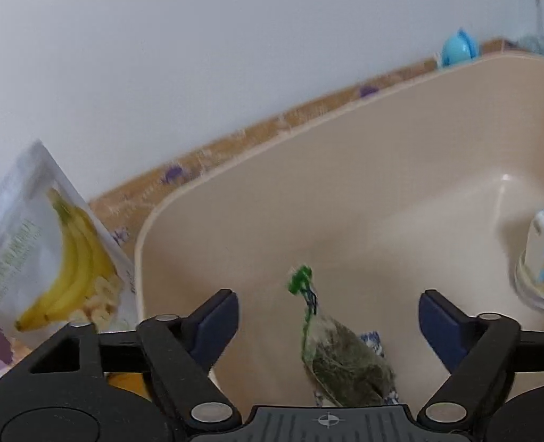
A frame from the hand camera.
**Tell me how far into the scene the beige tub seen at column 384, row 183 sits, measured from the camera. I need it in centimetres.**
27.1 cm

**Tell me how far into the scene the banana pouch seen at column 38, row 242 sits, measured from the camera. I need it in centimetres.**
23.9 cm

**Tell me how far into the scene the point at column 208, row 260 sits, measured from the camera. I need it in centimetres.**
24.5 cm

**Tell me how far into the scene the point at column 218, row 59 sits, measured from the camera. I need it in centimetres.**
40.8 cm

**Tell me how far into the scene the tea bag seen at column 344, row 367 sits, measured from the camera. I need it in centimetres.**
17.9 cm

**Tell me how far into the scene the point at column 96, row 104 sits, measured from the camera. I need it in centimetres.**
39.3 cm

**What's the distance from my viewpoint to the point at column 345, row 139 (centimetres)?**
23.9 cm

